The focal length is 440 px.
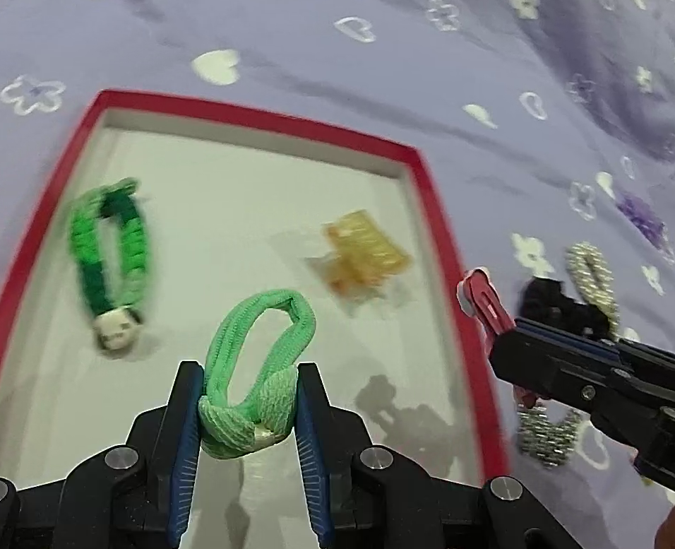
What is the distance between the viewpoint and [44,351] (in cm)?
14.8

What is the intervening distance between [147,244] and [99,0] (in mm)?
243

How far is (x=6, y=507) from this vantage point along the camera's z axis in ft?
0.17

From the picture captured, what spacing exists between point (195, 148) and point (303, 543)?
8.74 inches

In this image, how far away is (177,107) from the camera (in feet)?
0.78

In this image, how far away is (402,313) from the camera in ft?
0.78

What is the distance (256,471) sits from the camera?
0.16 m

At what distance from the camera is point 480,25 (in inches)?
17.84

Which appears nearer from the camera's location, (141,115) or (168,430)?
(168,430)

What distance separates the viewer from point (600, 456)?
0.24 m

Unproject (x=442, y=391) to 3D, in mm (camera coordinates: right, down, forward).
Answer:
(56, 59, 215)

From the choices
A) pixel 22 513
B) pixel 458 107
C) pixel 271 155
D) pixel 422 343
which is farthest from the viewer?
pixel 458 107

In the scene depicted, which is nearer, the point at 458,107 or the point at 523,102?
the point at 458,107

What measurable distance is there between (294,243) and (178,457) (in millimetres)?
167

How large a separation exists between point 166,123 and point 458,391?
229 mm

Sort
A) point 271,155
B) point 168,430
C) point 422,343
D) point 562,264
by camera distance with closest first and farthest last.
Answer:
point 168,430 < point 422,343 < point 271,155 < point 562,264

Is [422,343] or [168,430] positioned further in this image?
[422,343]

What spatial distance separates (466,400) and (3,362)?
0.712ft

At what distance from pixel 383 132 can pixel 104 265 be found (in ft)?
0.76

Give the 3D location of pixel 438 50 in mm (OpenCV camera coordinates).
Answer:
(116, -230, 409)

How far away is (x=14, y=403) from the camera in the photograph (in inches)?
5.09

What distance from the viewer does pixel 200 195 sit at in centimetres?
23.0

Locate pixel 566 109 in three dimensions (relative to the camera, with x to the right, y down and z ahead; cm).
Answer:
(32.0, -21.3, 50.0)
